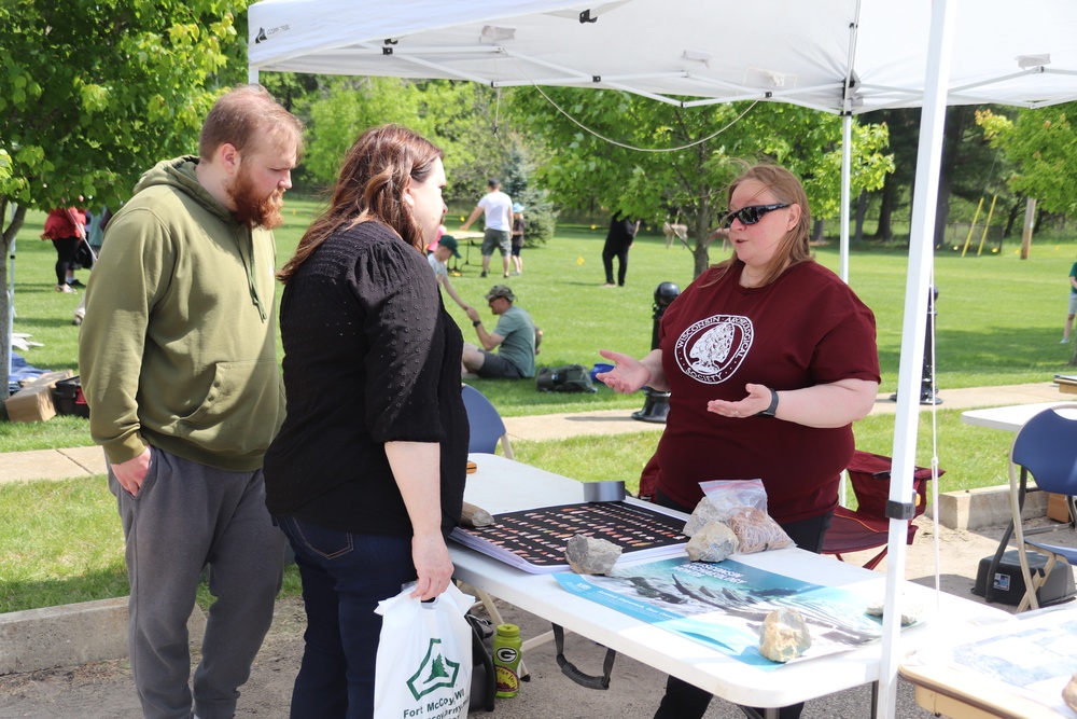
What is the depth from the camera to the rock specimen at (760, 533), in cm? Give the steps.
Opposite edges: (730, 512), (793, 543)
True size across the line of sight ≈ 17.9 cm
Size in pixels = √((793 − 730)² + (543 − 512)²) = 70 px
Focal length ≈ 1020 px
Depth = focal length × true size ÷ size in pixels = 1020 × 17.9 ÷ 70 = 260.8 cm
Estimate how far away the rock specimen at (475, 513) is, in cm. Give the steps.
Opposite edges: (460, 520), (494, 520)
True size across the line of sight ≈ 9.1 cm
Size in pixels = 494 − 460 = 34 px
Depth = focal length × true size ÷ size in pixels = 1020 × 9.1 ÷ 34 = 273.0 cm
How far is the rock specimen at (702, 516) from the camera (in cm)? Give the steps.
Opposite edges: (684, 534), (714, 506)
True size across the line of sight ≈ 10.8 cm
Size in pixels = √((714 − 684)² + (534 − 506)²) = 41 px
Depth = focal length × true size ÷ size in pixels = 1020 × 10.8 ÷ 41 = 268.7 cm
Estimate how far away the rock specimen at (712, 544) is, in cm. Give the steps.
Opposite edges: (686, 545), (738, 545)
True size across the line of sight ≈ 12.7 cm
Size in pixels = 738 − 686 = 52 px
Depth = focal length × true size ÷ size in pixels = 1020 × 12.7 ÷ 52 = 249.1 cm
